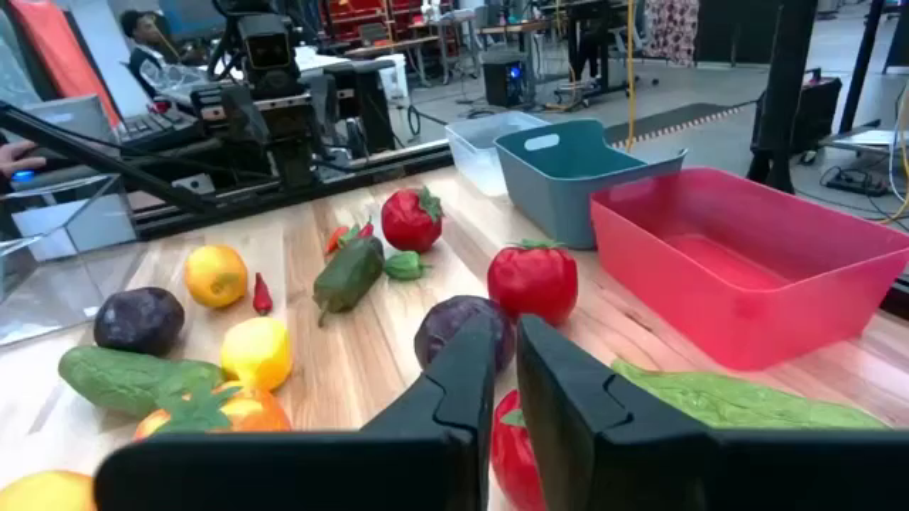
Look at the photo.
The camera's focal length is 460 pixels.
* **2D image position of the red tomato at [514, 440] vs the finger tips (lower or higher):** lower
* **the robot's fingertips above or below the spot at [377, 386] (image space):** above
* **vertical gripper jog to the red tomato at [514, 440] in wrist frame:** 9.0 cm down
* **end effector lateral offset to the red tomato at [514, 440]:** 1.2 cm to the right
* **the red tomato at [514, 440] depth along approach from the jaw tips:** 6.5 cm
